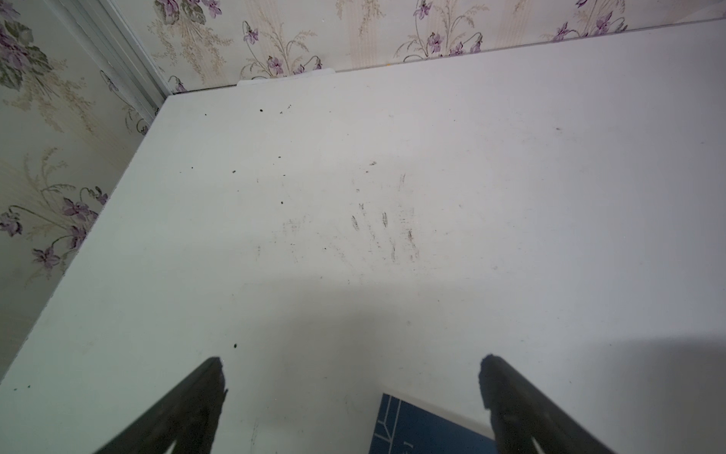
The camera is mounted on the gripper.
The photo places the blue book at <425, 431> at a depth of 13.4cm.
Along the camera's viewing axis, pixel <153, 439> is 6.3cm out.
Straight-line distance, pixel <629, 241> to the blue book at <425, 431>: 19.0cm.
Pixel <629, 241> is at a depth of 18.7cm.
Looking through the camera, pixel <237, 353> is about 17.0cm away.
